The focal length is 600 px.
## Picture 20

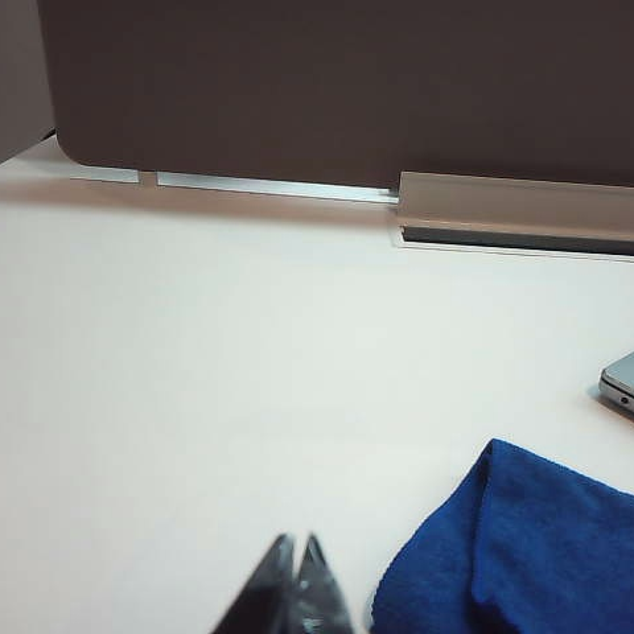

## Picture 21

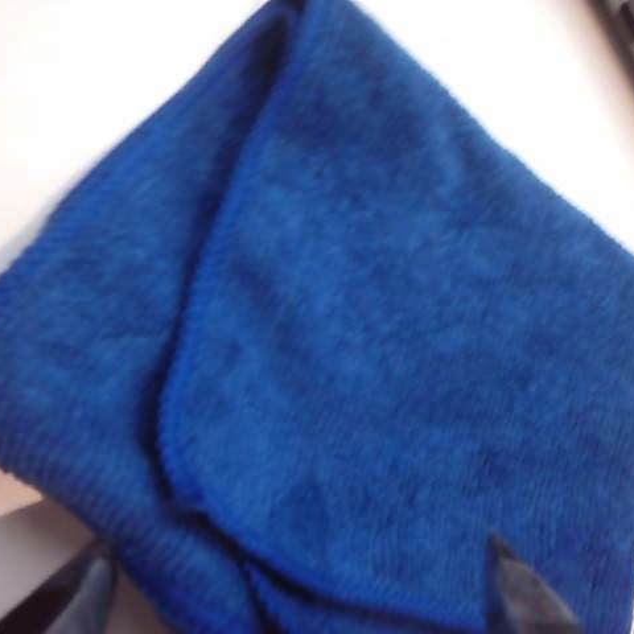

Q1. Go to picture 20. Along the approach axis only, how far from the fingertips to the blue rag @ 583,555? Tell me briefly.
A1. The blue rag @ 583,555: 132 mm.

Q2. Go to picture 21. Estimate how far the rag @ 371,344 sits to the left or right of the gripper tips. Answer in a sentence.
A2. My estimate is 13 mm to the right.

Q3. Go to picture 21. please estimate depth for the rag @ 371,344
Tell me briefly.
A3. Somewhere near 148 mm.

